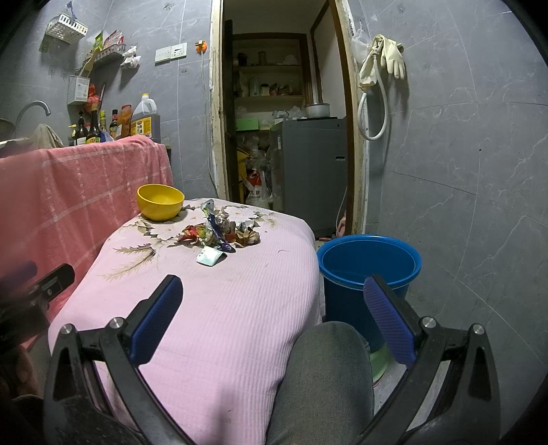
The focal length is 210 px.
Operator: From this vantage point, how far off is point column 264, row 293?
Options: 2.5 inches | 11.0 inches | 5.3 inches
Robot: 11.0 inches
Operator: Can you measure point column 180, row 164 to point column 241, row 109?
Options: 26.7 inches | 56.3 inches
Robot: 56.3 inches
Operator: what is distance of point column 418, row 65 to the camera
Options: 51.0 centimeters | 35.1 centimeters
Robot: 51.0 centimeters
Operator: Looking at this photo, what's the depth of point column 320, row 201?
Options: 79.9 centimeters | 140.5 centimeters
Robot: 140.5 centimeters
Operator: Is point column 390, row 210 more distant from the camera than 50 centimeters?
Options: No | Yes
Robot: Yes
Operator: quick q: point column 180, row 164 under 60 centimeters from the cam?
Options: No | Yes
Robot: No
